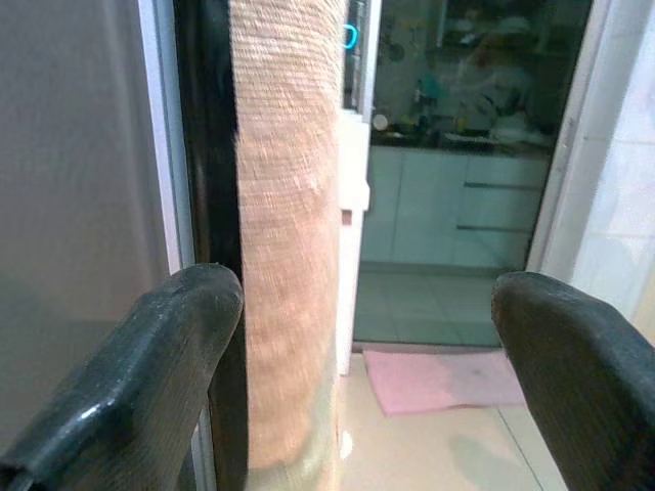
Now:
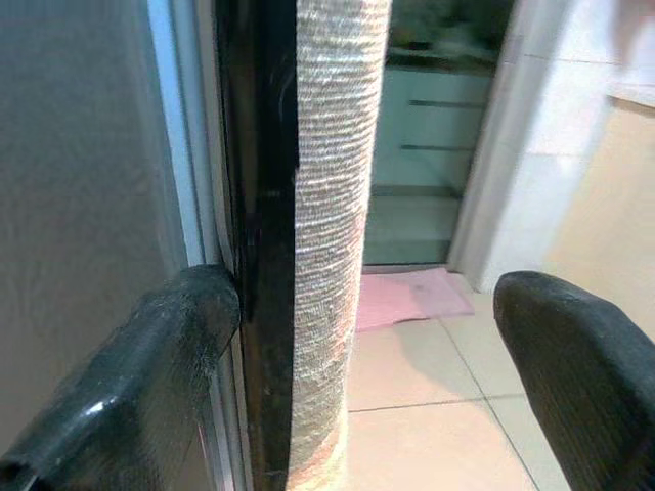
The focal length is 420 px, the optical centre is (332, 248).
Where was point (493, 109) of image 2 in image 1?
[552, 190]
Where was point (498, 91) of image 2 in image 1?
[556, 172]
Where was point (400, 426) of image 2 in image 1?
out of view
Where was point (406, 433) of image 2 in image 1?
out of view
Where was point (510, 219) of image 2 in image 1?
hidden
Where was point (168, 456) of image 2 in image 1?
on the gripper
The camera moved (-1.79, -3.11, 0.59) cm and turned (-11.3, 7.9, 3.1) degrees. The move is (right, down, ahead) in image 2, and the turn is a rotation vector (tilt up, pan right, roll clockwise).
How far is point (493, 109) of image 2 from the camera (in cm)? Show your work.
Match in image 1: (552, 190)
Lens distortion: small
Corrected for the turn = (552, 190) rotated by (11.3, -7.9, -3.1) degrees = (486, 98)
Shift in y = 98 - 109 = -11 px
Pixels from centre = 98 - 248 = -150 px
Depth = (focal length × move down - pixels from centre × move ahead) / shift = (420 × (-3.11) - (-150) × 0.59) / (-11) = (-1306.2 - (-88.5)) / (-11) = -1217.7 / (-11) = 110.7 cm
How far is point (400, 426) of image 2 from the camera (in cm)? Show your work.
Match in image 1: out of view, so can't triangulate
Depth by eye ≈ 94.9 cm
